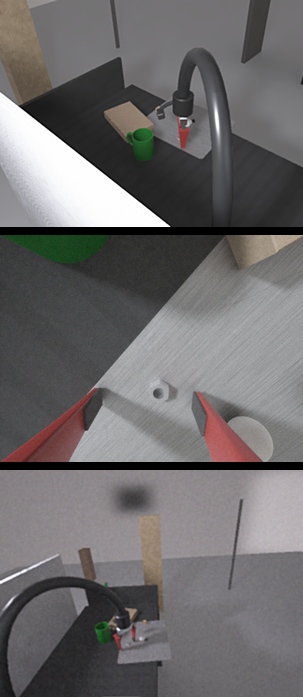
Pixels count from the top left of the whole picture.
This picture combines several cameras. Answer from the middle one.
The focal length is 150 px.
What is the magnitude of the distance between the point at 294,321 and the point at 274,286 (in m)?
0.033

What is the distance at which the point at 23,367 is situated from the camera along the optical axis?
12.8cm

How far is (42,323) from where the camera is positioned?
11.9 centimetres

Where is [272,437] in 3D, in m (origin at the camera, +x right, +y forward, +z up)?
(0.117, 0.141, -0.086)

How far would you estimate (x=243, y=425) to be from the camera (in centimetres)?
11.6

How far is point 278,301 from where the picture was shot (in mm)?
112

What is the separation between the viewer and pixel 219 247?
0.341ft

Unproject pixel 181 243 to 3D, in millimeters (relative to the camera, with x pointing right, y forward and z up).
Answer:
(21, 104, 75)

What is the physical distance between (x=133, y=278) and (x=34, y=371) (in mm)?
117

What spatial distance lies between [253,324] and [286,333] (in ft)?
0.093

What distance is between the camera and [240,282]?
0.358ft

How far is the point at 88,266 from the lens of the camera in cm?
10.8

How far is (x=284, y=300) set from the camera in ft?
0.365
